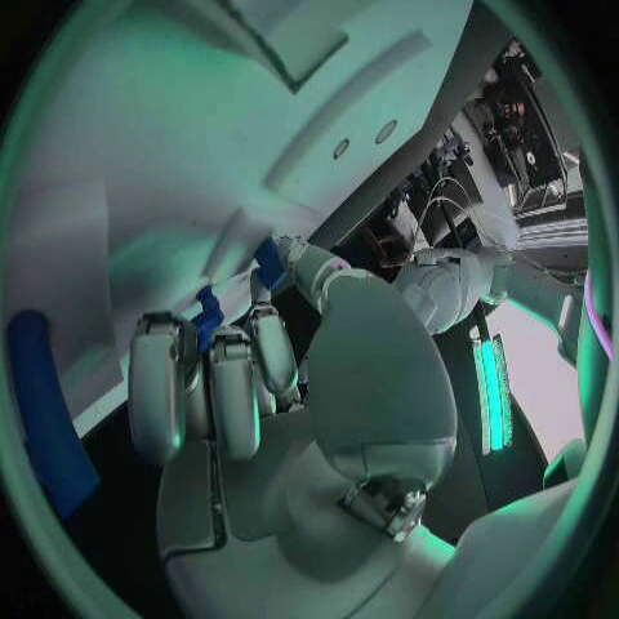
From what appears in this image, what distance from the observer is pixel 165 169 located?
0.122 ft

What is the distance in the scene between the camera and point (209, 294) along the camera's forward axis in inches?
4.82

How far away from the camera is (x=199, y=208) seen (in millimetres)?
61

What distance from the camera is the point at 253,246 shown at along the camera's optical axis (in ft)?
0.398

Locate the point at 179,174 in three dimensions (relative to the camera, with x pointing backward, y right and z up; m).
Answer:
(-0.043, -0.041, 0.036)

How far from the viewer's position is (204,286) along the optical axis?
119 mm

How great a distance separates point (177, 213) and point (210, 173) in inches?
0.72

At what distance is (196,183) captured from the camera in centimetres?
5.1

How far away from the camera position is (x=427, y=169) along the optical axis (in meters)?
0.461

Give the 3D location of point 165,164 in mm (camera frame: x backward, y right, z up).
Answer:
(-36, -42, 35)

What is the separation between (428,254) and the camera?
0.702 ft

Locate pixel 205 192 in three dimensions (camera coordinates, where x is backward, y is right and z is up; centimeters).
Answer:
(-5.7, -4.0, 3.7)

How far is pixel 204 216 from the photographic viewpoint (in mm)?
67

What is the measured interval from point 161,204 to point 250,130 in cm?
3.8
